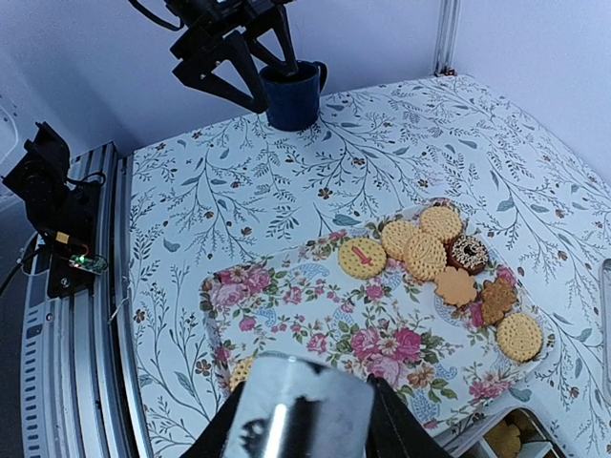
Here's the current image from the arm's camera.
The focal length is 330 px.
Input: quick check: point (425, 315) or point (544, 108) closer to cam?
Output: Point (425, 315), I think.
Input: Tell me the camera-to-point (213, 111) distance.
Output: About 56.1 centimetres.
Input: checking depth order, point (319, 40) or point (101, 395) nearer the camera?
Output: Looks like point (101, 395).
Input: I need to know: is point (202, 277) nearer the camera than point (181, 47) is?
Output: No.
